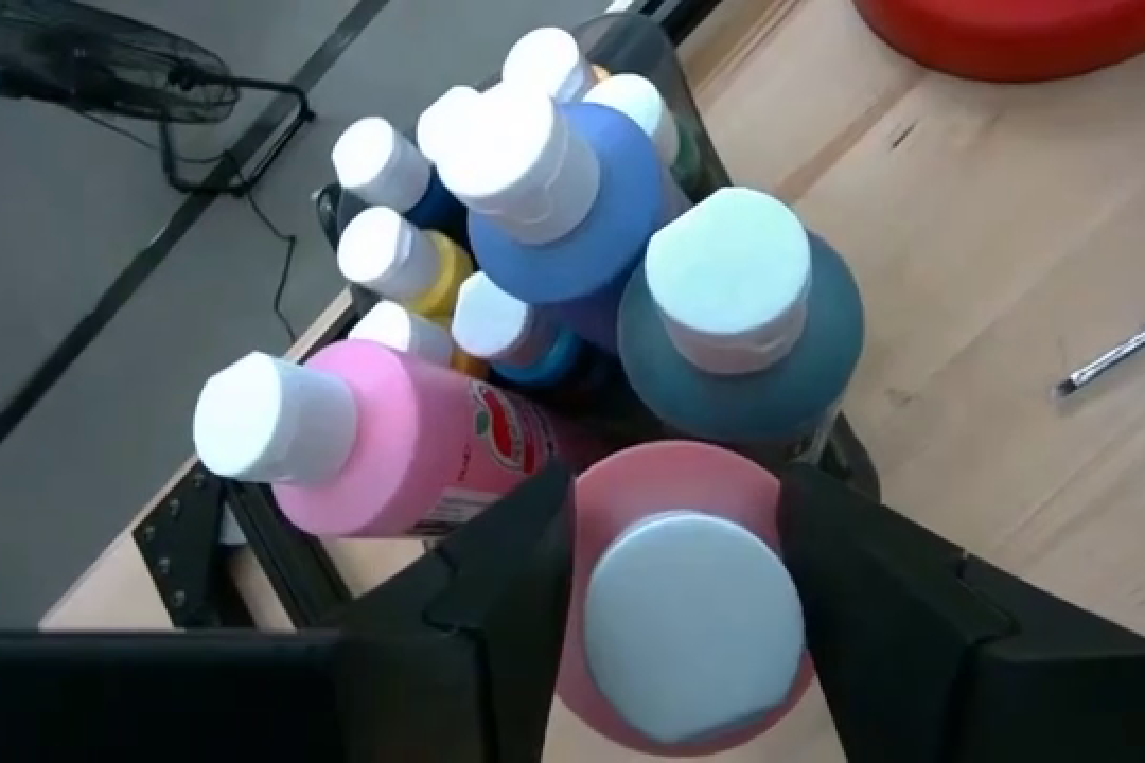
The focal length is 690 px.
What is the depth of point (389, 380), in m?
0.167
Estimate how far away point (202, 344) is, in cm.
156.2
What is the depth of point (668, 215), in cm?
15.6
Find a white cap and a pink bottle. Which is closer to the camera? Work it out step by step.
White cap: pixel (728, 255), depth ≈ 11.8 cm
Pink bottle: pixel (389, 444), depth ≈ 16.3 cm
Depths: 11.8 < 16.3
Answer: white cap
